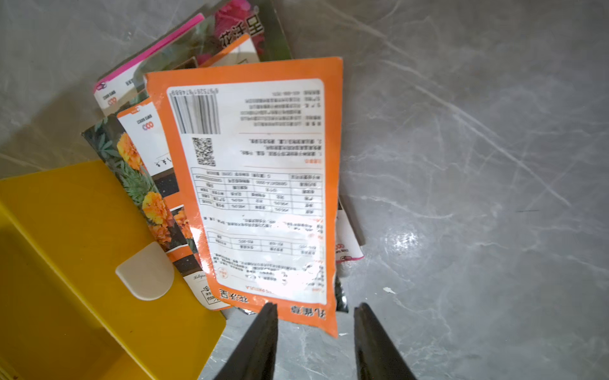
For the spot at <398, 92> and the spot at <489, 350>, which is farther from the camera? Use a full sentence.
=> Comparing how far the spot at <398, 92> and the spot at <489, 350> are from the camera, the farther is the spot at <489, 350>.
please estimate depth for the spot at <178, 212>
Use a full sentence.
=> The range from the camera to the spot at <178, 212> is 172 millimetres.
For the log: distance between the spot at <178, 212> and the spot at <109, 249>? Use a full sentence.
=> Taking depth into account, the spot at <178, 212> and the spot at <109, 249> are 54 millimetres apart.
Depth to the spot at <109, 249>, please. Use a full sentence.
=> From where the picture was taken, the spot at <109, 249> is about 165 millimetres away.
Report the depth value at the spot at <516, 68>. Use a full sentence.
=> The spot at <516, 68> sits 112 millimetres from the camera.
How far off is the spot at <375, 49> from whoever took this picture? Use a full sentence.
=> From the viewpoint of this photo, the spot at <375, 49> is 122 millimetres away.
